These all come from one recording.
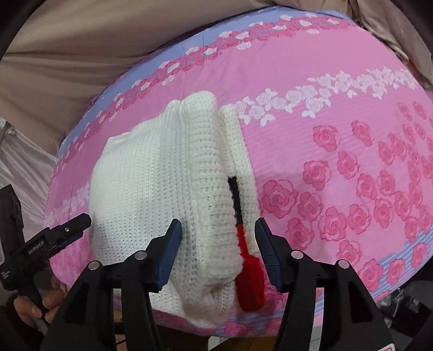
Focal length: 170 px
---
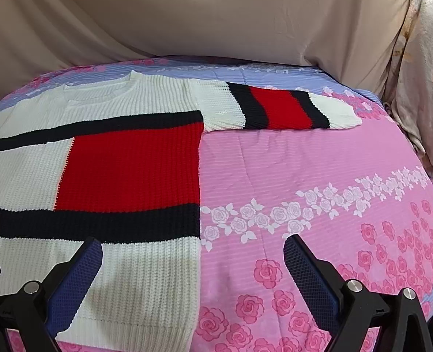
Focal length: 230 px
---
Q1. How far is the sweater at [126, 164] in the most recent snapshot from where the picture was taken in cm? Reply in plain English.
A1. About 32 centimeters.

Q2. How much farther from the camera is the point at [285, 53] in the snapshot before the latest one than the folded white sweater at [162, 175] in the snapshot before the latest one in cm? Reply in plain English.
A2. About 7 centimeters further away.

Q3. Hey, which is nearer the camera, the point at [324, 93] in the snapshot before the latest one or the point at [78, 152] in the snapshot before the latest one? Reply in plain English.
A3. Looks like the point at [324, 93] in the snapshot before the latest one.

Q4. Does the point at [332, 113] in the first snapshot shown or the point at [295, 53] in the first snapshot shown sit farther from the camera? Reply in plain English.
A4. The farther one is the point at [295, 53] in the first snapshot shown.

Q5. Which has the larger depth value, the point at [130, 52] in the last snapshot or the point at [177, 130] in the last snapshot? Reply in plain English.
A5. The point at [130, 52] in the last snapshot sits farther back.

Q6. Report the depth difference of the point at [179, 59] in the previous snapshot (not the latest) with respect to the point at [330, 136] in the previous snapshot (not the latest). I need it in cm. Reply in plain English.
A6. About 18 centimeters.

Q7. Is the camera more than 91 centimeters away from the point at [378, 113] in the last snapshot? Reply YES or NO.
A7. NO.

